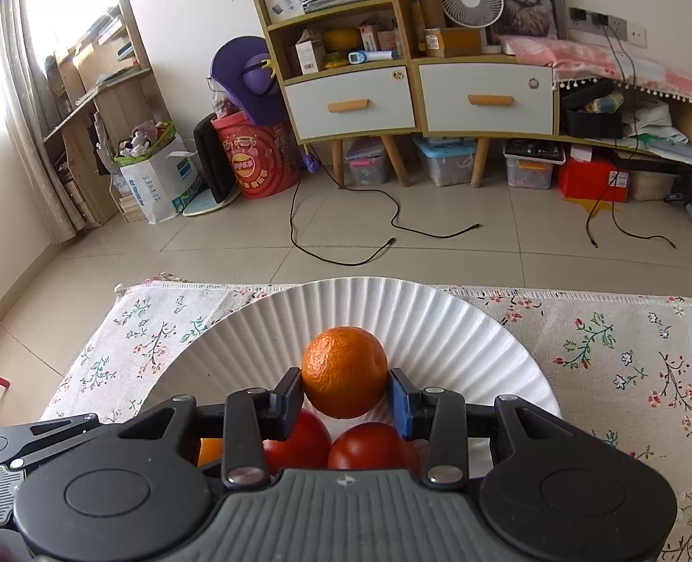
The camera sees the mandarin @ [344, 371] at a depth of 0.12 meters.
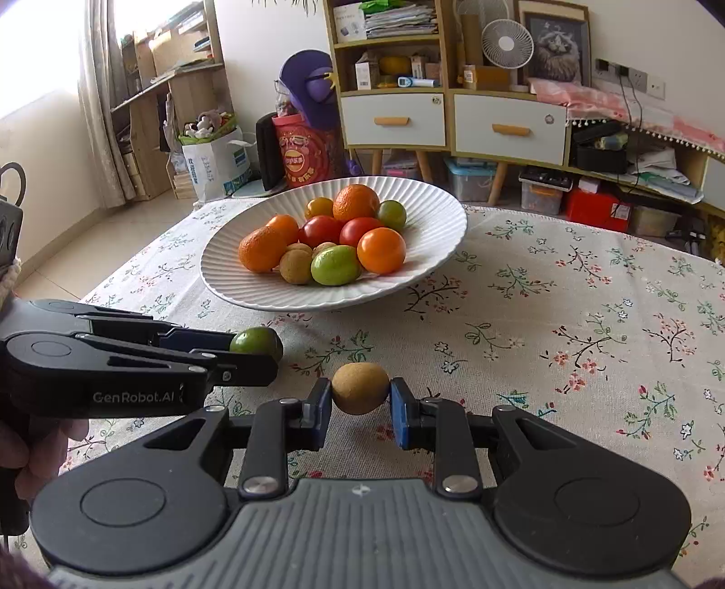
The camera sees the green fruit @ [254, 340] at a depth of 0.18 meters.
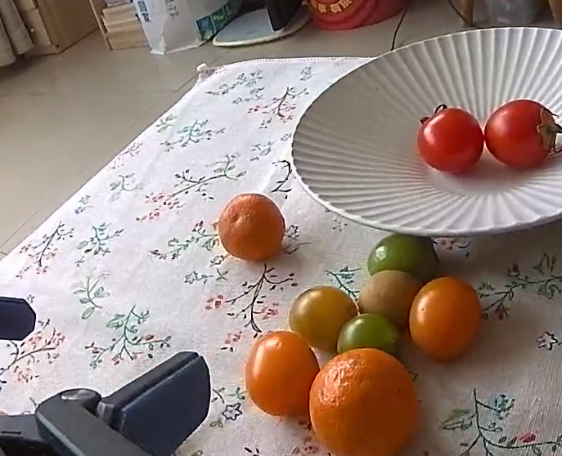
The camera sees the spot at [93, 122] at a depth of 1.48 meters.
